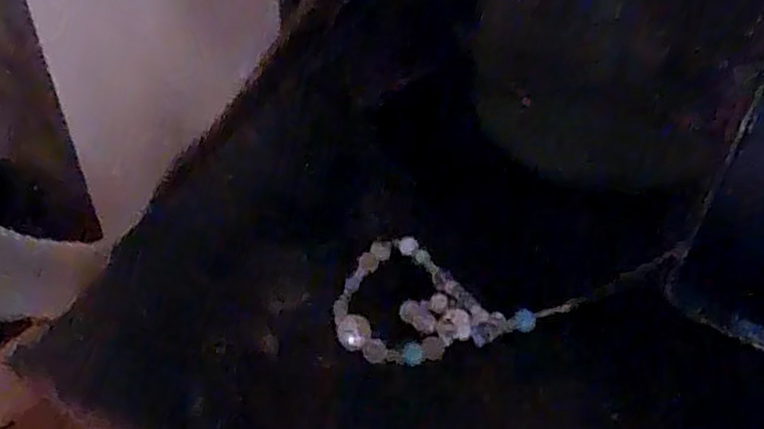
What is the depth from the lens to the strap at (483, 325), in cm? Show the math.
Edge pixels: (368, 249), (680, 256)
True span across the view ≈ 12.1 cm
Apparent span = √((680 − 368)² + (256 − 249)²) = 312 px
Focal length ≈ 630 px
Depth = focal length × true span / apparent span = 630 × 12.1 / 312 = 24.4 cm
